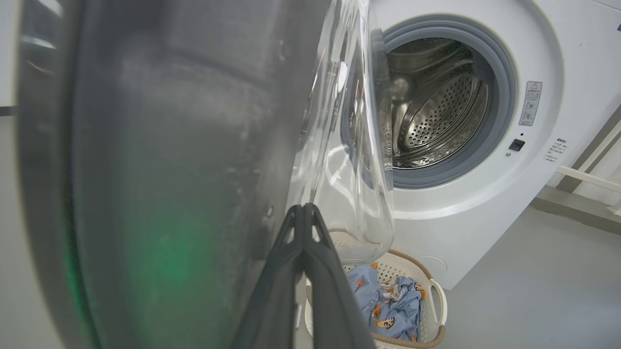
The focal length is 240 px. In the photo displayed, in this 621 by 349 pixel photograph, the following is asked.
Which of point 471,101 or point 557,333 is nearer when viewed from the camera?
point 471,101

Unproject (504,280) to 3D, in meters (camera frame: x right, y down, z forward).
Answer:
(0.624, 0.358, 0.745)

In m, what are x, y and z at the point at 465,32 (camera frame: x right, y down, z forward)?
(0.246, -0.216, 0.369)

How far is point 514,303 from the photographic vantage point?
675mm

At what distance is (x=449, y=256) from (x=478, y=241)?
0.257 feet

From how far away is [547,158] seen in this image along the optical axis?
42.2 cm

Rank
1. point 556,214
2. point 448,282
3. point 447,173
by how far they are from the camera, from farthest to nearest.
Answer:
point 556,214
point 448,282
point 447,173

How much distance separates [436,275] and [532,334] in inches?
11.89

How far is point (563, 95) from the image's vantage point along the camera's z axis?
368 millimetres

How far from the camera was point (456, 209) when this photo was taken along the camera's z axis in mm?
523

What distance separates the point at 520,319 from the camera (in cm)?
63.0

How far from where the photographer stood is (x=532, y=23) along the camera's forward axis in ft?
1.11

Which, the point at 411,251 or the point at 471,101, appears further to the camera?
the point at 411,251

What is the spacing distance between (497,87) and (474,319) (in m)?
0.59

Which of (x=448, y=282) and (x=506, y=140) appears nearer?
(x=506, y=140)

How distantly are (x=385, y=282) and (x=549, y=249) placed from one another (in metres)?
0.84

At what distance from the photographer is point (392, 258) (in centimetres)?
58.6

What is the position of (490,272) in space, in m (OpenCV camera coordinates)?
(0.594, 0.339, 0.770)

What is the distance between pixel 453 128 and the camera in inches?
18.40

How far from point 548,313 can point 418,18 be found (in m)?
0.90

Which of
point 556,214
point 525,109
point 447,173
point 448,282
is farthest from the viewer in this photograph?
point 556,214

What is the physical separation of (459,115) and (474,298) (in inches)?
21.86

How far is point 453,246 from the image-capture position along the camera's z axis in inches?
22.47
